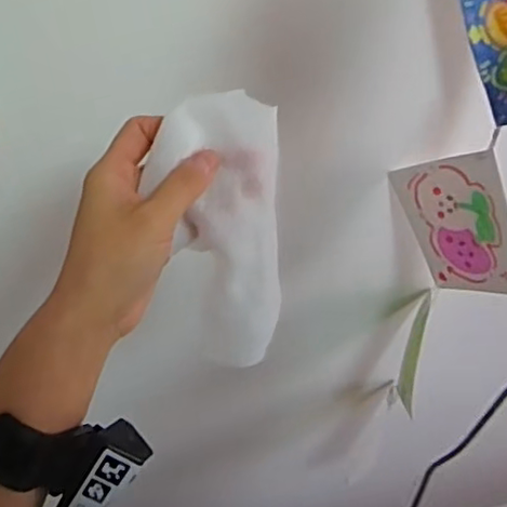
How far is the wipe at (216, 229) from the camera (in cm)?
38.6
